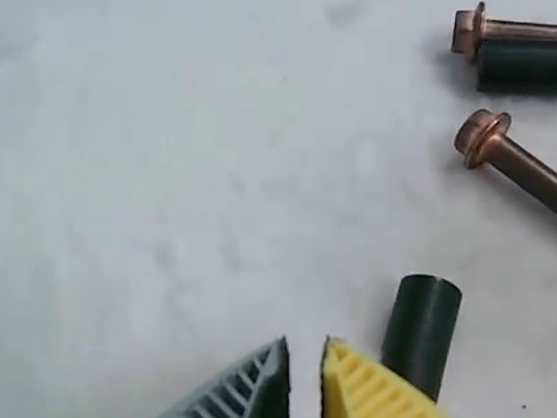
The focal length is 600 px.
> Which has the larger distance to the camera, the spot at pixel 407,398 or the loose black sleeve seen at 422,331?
loose black sleeve seen at 422,331
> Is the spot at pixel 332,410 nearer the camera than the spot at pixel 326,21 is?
yes
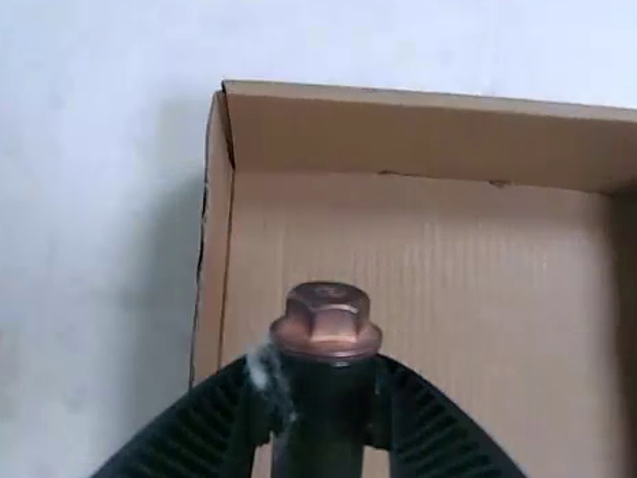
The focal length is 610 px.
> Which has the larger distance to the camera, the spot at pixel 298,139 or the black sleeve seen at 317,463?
spot at pixel 298,139
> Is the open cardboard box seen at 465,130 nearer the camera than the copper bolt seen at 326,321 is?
no
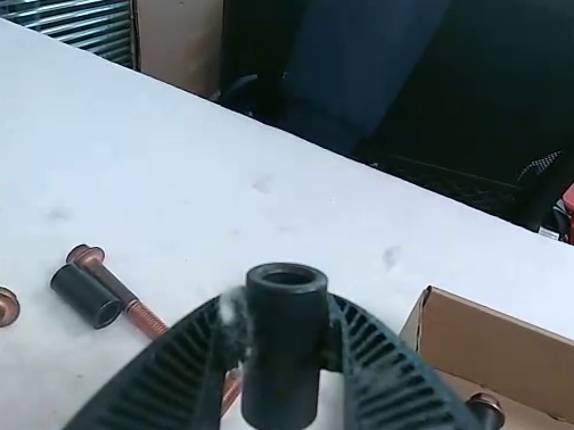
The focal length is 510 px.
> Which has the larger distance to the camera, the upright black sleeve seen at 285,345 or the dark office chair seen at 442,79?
dark office chair
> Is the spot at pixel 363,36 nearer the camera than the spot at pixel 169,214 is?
no
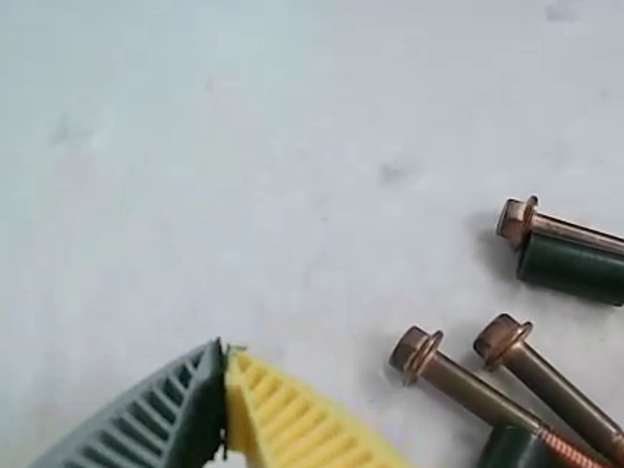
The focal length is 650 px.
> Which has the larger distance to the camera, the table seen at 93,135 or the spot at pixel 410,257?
table seen at 93,135
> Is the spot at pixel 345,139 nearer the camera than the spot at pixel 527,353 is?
no
